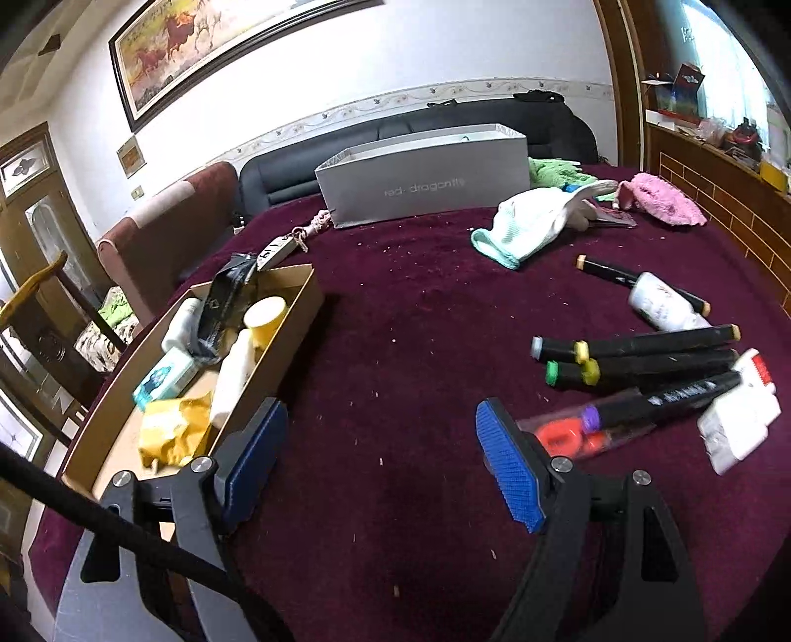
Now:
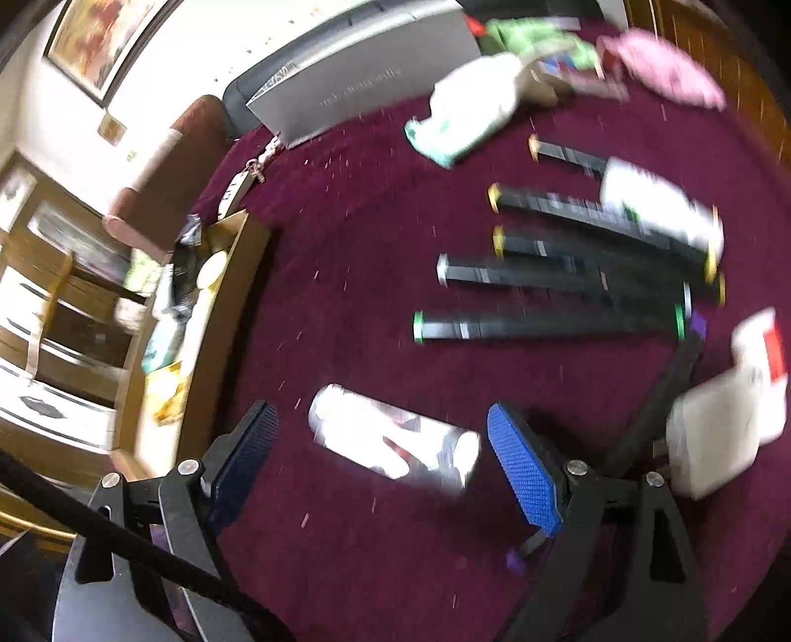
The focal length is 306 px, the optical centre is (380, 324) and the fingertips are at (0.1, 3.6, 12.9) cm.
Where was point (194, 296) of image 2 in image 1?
[224, 335]
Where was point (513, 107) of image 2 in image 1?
[560, 227]
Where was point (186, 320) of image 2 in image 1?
[206, 359]
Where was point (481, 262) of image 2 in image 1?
[572, 342]
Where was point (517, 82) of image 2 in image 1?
[567, 207]
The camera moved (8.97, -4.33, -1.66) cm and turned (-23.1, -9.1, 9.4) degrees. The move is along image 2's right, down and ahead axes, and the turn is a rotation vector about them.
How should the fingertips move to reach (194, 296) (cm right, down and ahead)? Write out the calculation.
Same point in image 1: (224, 335)
Lens distortion: too large to triangulate
Estimated depth ≈ 28.3 cm
Right of the camera ≈ -19.9 cm
Down from the camera ≈ -3.1 cm
Offset = (right, down, depth) - fingertips = (-19.9, -3.1, 28.3) - (0.1, 3.6, 12.9) = (-20.0, -6.7, 15.4) cm
Would closing now pinch that exact spot? no
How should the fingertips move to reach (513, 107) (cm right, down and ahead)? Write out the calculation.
Same point in image 1: (560, 227)
Lens distortion: too large to triangulate
Estimated depth ≈ 18.4 cm
Right of the camera ≈ 10.9 cm
Down from the camera ≈ -17.7 cm
Offset = (right, down, depth) - fingertips = (10.9, -17.7, 18.4) - (0.1, 3.6, 12.9) = (10.8, -21.3, 5.5) cm
Would closing now pinch that exact spot? no
